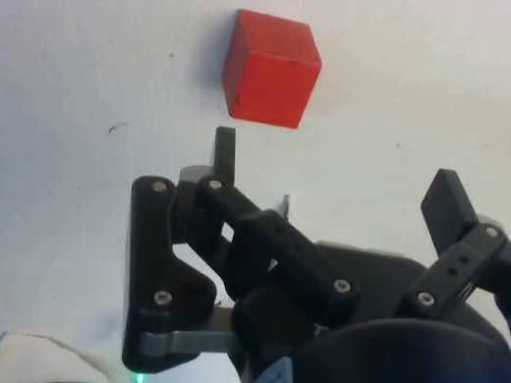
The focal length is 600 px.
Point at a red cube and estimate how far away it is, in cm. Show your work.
Pixel: (270, 70)
Opposite edges: (258, 122), (284, 19)
Size in the image = sqrt((284 - 258)^2 + (122 - 19)^2) = 106 px
Real size: about 6.8 cm
Distance from the camera = focal length * real size / size in the image = 600 * 6.8 / 106 = 38.5 cm
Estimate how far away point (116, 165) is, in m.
0.471
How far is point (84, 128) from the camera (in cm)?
44.2
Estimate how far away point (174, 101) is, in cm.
43.4
